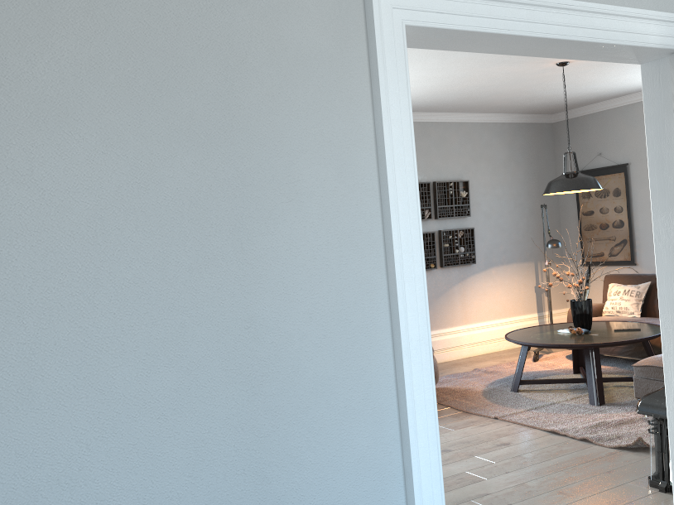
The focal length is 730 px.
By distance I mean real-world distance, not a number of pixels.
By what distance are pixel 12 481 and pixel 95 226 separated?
0.62 m

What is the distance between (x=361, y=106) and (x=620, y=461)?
3071mm

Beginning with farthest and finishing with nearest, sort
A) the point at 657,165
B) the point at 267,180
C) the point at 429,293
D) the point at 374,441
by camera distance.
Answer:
the point at 429,293, the point at 657,165, the point at 374,441, the point at 267,180

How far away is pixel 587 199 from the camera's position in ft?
28.1

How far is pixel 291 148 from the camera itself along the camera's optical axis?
2.07 metres

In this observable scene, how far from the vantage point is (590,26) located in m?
2.65

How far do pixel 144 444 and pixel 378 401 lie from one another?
70cm

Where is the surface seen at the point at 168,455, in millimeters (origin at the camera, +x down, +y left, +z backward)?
(518, 429, -1880)

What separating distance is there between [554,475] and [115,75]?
3.34 meters

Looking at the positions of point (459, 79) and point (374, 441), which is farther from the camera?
point (459, 79)

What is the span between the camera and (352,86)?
2175mm

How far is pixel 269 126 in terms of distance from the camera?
2.04m

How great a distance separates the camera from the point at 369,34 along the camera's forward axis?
2.20m

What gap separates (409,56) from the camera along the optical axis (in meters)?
5.43

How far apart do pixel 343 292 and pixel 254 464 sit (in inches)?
21.1

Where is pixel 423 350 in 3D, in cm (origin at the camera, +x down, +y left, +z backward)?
(30, -27, -225)

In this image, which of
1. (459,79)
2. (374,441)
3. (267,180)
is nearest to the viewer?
(267,180)

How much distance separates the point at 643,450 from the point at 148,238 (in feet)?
12.0

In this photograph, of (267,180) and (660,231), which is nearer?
(267,180)

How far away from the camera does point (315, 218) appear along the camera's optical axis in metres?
2.10

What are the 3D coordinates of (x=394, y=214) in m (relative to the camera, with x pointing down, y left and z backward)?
(-0.11, -0.17, -2.18)

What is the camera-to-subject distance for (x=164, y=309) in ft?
6.19

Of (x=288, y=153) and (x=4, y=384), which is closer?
(x=4, y=384)
